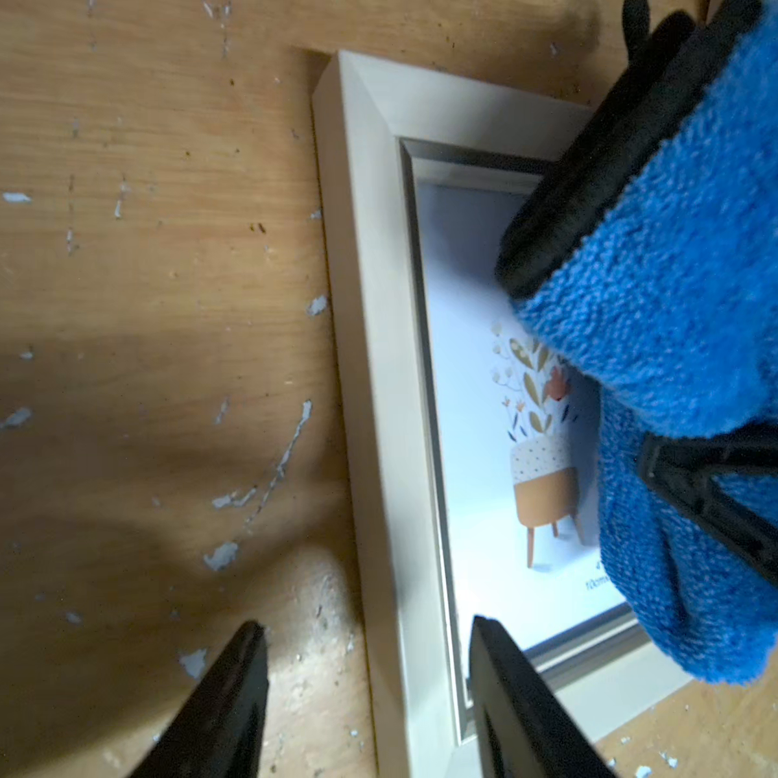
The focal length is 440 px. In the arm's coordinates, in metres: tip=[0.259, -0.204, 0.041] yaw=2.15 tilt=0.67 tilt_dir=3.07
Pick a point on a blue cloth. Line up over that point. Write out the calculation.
Blue cloth: pixel (729, 298)
Spot straight below the gripper: (306, 583)
Gap right in the image ≈ 0.063 m
Gap up in the image ≈ 0.066 m
Image right, in the arm's axes = (cos(yaw), sin(yaw)) = (cos(2.15), sin(2.15)) = (-0.547, 0.837)
Image up, in the arm's axes = (-sin(yaw), cos(yaw)) = (-0.837, -0.547)
Move = gap right · image right + gap up · image up = 0.063 · (-0.547, 0.837) + 0.066 · (-0.837, -0.547) = (-0.090, 0.017) m
Target = tip + move = (0.259, -0.204) + (-0.090, 0.017) = (0.169, -0.187) m
Length of the move = √((-0.090)² + 0.017²) = 0.092 m
Lined up before the move (within 0.02 m)? 0.092 ≥ 0.02, so no
